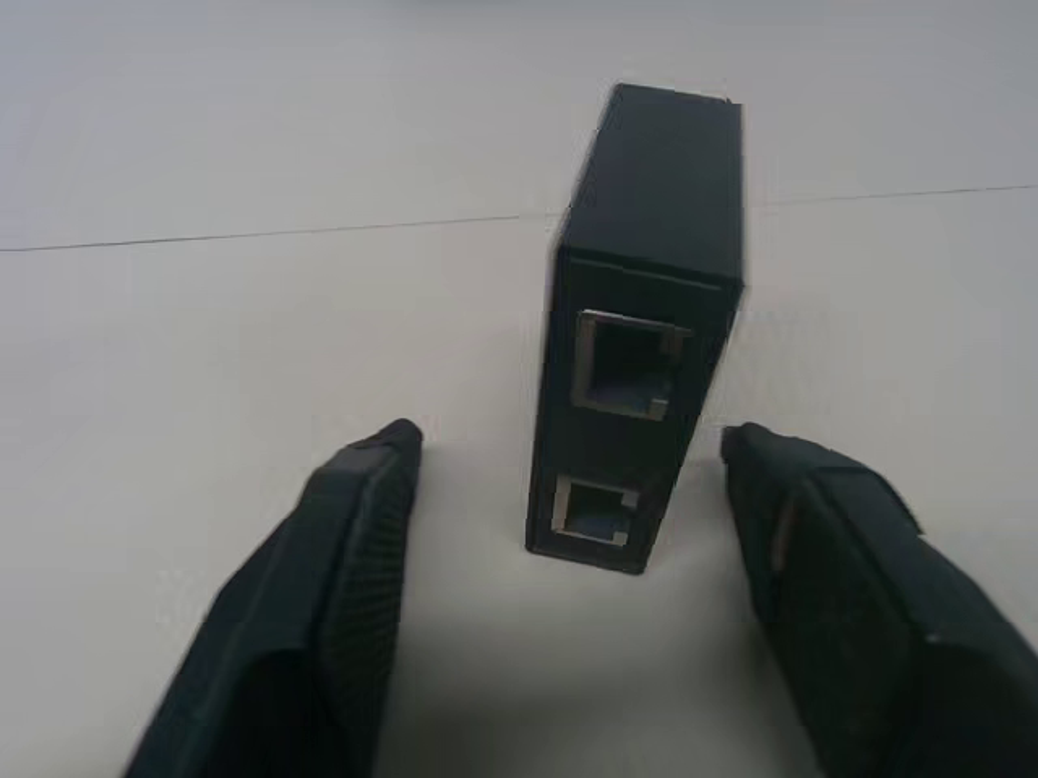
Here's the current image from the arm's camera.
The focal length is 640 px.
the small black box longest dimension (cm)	7.3
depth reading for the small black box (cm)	6.7
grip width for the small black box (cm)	2.0
